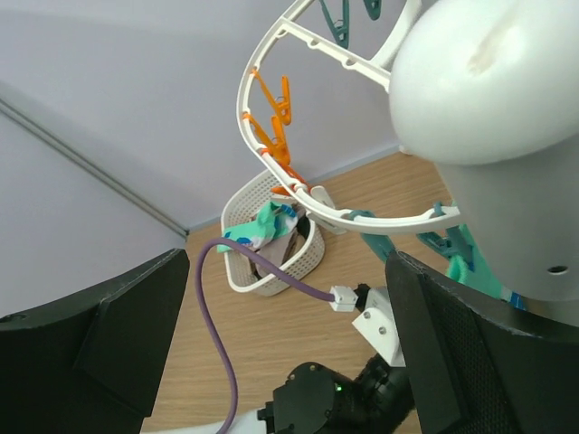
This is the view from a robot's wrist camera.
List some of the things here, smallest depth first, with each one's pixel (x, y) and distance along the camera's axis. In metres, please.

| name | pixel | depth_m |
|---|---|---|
| white plastic drying hanger | [246, 137] | 0.355 |
| orange clothespin | [281, 106] | 0.416 |
| teal cloth | [274, 220] | 0.789 |
| white laundry basket | [244, 204] | 1.002 |

